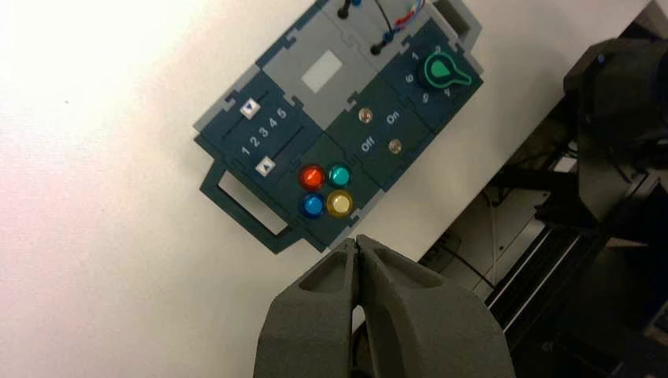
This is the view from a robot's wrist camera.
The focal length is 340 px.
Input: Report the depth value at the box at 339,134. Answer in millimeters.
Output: Its depth is about 412 millimeters.
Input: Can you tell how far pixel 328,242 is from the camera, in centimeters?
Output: That's 42.1 centimeters.
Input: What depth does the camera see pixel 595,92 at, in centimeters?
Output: Its depth is about 46.8 centimeters.
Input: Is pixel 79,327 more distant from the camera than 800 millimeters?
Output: Nope.
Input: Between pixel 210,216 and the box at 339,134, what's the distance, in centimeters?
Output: Looks like 21.5 centimeters.
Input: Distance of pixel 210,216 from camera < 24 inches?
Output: Yep.
